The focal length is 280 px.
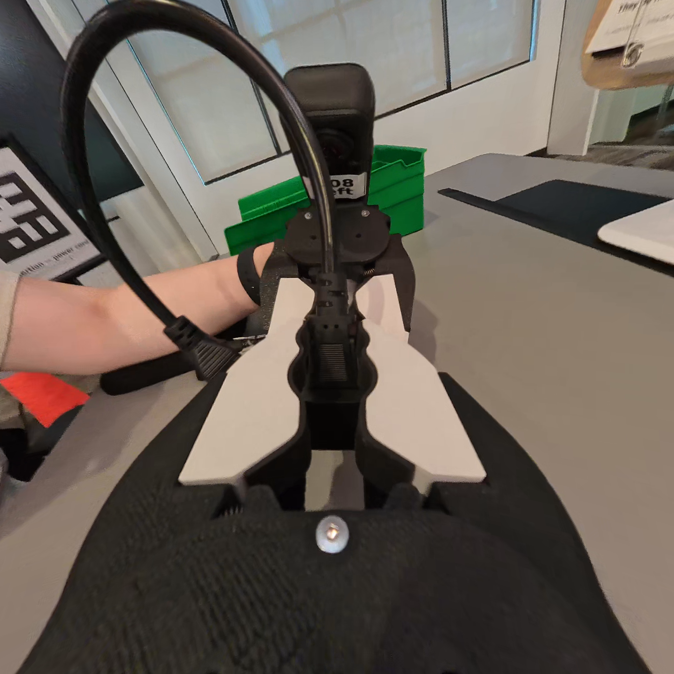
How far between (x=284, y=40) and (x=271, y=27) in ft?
0.35

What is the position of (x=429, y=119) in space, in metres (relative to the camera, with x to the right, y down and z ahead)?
(0.808, -1.902, 2.470)

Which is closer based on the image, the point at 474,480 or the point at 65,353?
the point at 474,480

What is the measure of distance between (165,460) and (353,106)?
0.15 m

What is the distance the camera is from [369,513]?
2.11 inches

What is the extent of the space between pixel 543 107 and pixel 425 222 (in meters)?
3.33

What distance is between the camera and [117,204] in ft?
7.28

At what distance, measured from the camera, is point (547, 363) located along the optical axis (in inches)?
7.75

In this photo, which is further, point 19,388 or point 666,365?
point 19,388

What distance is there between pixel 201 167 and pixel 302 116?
9.714 ft

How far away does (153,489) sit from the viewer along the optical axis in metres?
0.06

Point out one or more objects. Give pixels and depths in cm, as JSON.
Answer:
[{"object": "patterned sign", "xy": [25, 218], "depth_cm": 67.0}, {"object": "green bin", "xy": [394, 189], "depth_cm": 38.0}, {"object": "dark mat", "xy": [565, 207], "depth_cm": 35.1}, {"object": "ribbed plug", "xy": [331, 361], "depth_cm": 13.0}]

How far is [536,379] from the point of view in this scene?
19.0 centimetres

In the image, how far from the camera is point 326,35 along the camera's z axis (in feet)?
6.97

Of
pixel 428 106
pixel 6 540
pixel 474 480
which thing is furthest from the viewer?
pixel 428 106

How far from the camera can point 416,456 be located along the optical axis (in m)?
0.07

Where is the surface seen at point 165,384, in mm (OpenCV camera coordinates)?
(-193, 54, 319)

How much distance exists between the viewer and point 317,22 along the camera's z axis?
208.0 cm
